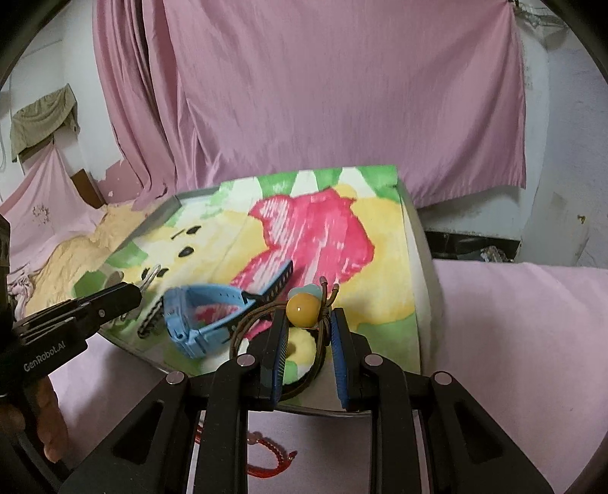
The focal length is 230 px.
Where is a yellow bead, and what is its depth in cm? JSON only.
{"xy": [303, 307], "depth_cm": 10.8}
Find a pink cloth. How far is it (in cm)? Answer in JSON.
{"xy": [271, 86], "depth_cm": 68.6}
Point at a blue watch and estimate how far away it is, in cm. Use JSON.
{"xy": [195, 338], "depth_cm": 12.9}
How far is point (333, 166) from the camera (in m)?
0.839
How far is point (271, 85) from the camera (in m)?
0.684
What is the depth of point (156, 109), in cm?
92.8
